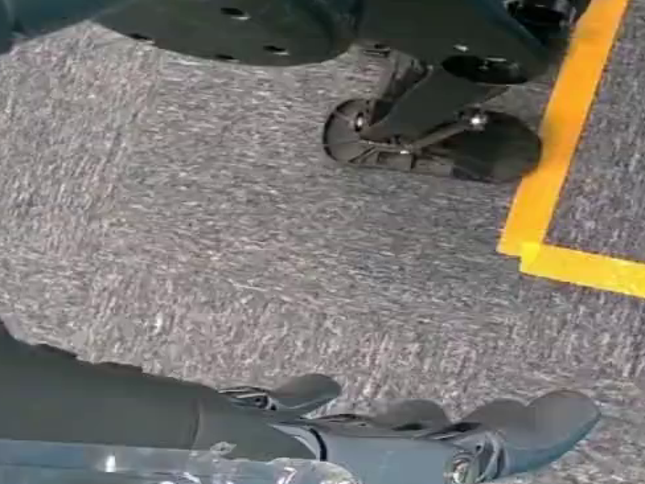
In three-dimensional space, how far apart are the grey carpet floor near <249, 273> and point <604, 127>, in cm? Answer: About 42.0 centimetres apart.
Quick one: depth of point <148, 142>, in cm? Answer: It's roughly 73.6 centimetres from the lens.
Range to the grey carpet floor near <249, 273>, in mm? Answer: 673 millimetres.
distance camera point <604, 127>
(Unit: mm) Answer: Depth: 565 millimetres.
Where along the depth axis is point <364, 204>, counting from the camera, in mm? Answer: 638 millimetres, roughly.
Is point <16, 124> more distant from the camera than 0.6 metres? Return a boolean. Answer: true
